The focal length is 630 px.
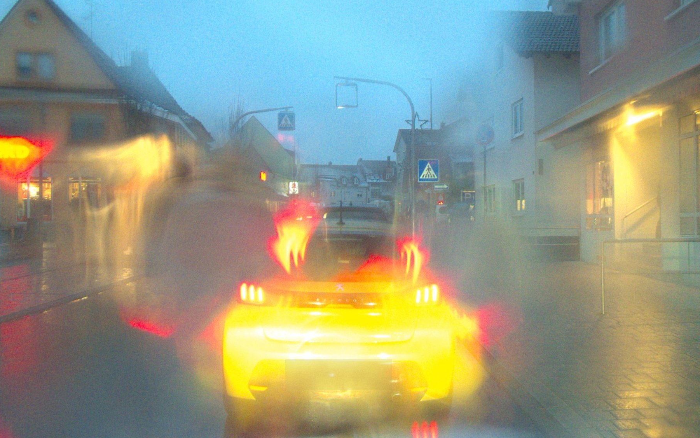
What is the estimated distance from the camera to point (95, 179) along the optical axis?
33960 mm

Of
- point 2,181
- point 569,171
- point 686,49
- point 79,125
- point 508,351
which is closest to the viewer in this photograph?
point 508,351

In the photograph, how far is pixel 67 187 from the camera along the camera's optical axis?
111ft

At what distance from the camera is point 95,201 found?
34.0 m

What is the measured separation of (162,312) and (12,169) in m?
28.4

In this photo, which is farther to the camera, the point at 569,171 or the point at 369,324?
the point at 569,171

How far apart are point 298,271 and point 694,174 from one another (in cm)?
966

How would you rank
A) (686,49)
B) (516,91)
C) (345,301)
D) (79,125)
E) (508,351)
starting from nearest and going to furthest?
1. (345,301)
2. (508,351)
3. (686,49)
4. (516,91)
5. (79,125)

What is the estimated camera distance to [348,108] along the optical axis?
22.2 meters

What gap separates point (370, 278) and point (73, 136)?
124 feet

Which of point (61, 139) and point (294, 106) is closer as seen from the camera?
point (294, 106)

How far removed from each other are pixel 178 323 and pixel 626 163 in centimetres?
1029

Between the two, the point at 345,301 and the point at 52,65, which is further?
the point at 52,65

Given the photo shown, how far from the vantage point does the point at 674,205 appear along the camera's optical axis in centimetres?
1146

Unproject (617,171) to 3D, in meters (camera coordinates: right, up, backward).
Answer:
(5.93, 1.01, -13.85)

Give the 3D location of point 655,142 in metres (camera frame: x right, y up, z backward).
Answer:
(6.73, 1.60, -13.72)

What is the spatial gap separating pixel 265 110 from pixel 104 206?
37.9ft

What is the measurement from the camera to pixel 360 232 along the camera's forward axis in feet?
15.3

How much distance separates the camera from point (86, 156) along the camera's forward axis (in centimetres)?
3402

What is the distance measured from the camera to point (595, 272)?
529 inches

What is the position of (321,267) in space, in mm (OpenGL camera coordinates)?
(-200, -319, -4395)

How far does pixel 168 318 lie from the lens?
9257 mm

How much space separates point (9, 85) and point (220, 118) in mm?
13604
